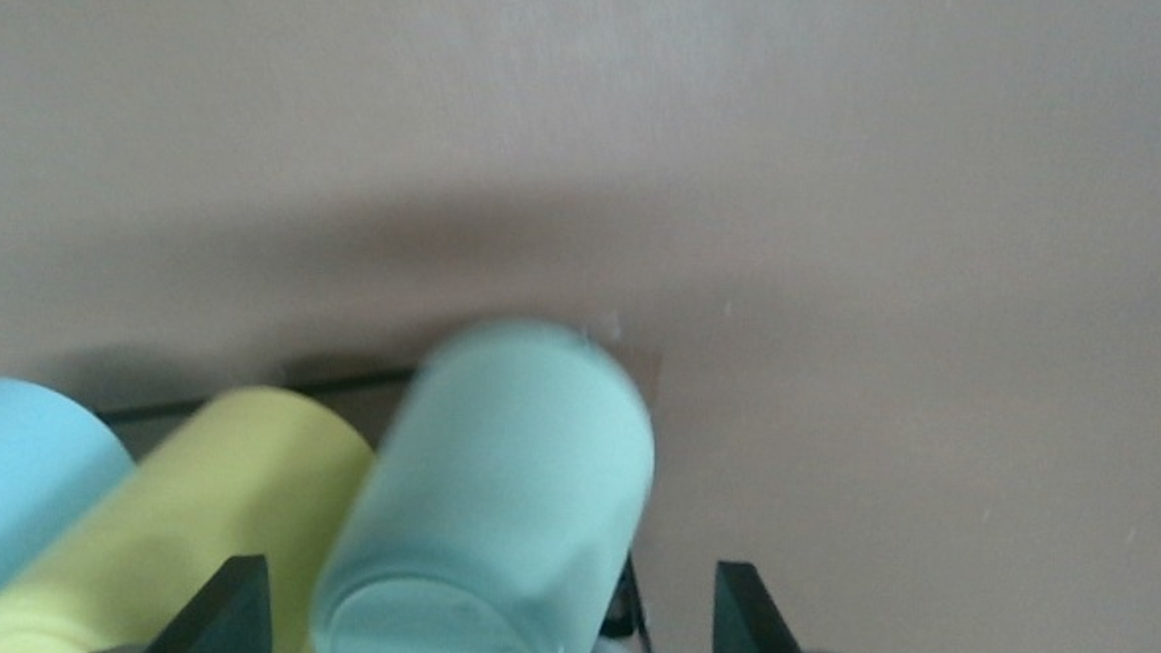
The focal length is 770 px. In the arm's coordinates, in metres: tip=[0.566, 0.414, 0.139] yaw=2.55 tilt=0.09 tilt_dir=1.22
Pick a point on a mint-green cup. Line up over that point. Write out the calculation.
Mint-green cup: pixel (487, 533)
Going straight down, the gripper lands at: (498, 578)
Gap right in the image ≈ -0.002 m
Gap up in the image ≈ 0.012 m
Image right, in the arm's axes = (cos(yaw), sin(yaw)) = (cos(2.55), sin(2.55)) = (-0.830, 0.558)
Image up, in the arm's axes = (-sin(yaw), cos(yaw)) = (-0.558, -0.830)
Move = gap right * image right + gap up * image up = -0.002 * (-0.830, 0.558) + 0.012 * (-0.558, -0.830) = (-0.005, -0.011) m
Target = tip + move = (0.566, 0.414) + (-0.005, -0.011) = (0.561, 0.403) m
Length of the move = sqrt((-0.005)^2 + (-0.011)^2) = 0.012 m
Lined up before moving (within 0.02 m)? 0.012 < 0.02, so yes
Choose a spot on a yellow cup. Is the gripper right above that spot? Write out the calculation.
Yellow cup: pixel (170, 517)
Going straight down, the gripper lands at: (498, 578)
Gap right in the image ≈ -0.075 m
Gap up in the image ≈ 0.009 m
Image right, in the arm's axes = (cos(yaw), sin(yaw)) = (cos(2.55), sin(2.55)) = (-0.830, 0.558)
Image up, in the arm's axes = (-sin(yaw), cos(yaw)) = (-0.558, -0.830)
Move = gap right * image right + gap up * image up = -0.075 * (-0.830, 0.558) + 0.009 * (-0.558, -0.830) = (0.057, -0.049) m
Target = tip + move = (0.566, 0.414) + (0.057, -0.049) = (0.623, 0.365) m
Length of the move = sqrt(0.057^2 + (-0.049)^2) = 0.075 m
Lined up (within 0.02 m)? 0.075 >= 0.02, so no
